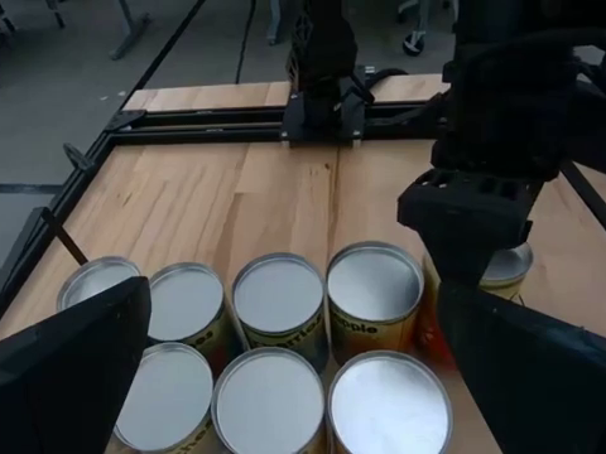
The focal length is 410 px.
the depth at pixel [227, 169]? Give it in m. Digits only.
0.621

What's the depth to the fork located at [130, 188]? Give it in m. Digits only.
Not found.

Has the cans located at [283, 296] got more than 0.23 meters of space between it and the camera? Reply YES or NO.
YES.

